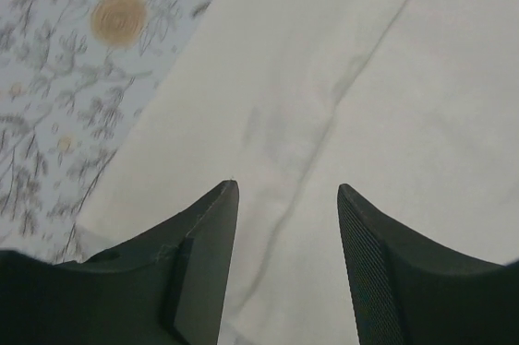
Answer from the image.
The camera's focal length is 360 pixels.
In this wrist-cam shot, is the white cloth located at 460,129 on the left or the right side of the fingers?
right

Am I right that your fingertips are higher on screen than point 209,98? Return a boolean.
false

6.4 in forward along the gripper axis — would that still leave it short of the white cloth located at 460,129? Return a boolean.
false

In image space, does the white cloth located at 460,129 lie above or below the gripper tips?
above

